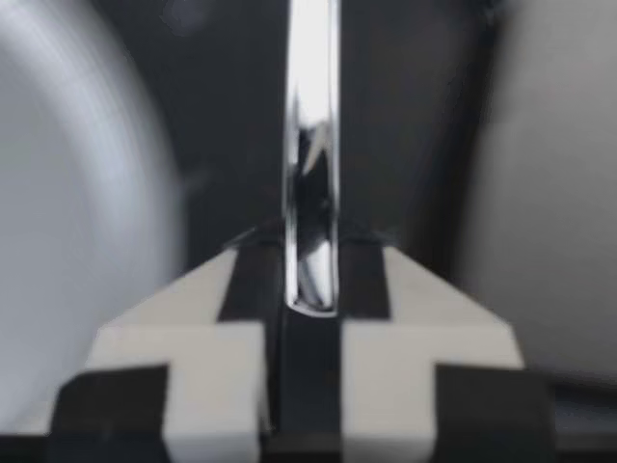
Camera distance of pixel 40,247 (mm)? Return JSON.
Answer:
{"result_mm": 252}
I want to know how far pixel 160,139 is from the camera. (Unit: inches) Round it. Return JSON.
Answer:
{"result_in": 12}
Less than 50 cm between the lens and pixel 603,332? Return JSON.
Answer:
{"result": true}
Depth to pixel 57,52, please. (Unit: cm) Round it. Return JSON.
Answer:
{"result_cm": 26}
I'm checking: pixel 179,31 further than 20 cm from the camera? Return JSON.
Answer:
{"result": true}
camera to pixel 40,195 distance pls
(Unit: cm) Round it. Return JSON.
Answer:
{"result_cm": 25}
